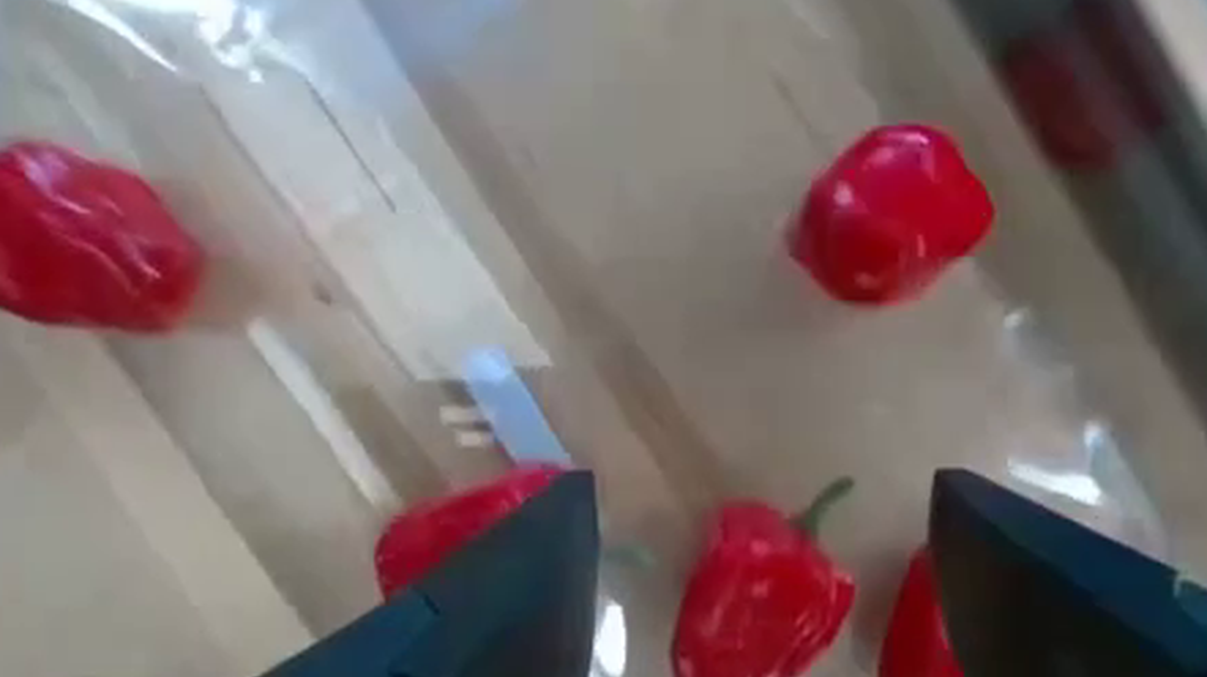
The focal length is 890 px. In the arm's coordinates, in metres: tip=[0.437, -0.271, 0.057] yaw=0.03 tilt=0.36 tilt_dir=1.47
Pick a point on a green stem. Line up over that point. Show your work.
Green stem: at (839, 487)
Going straight down, the gripper lands at: (735, 455)
Gap right in the picture ≈ 0.020 m
Gap up in the picture ≈ -0.007 m
Picture right, in the arm's axes = (cos(yaw), sin(yaw)) = (cos(0.03), sin(0.03)) = (1.000, 0.030)
Picture up, in the arm's axes = (-sin(yaw), cos(yaw)) = (-0.030, 1.000)
Move = gap right × picture right + gap up × picture up = 0.020 × (1.000, 0.030) + (-0.007) × (-0.030, 1.000) = (0.020, -0.006) m
Goal = tip + move = (0.437, -0.271) + (0.020, -0.006) = (0.457, -0.277) m
Distance to move = √(0.020² + (-0.006)²) = 0.021 m
Already lined up (within 0.02 m)? 0.021 ≥ 0.02, so no
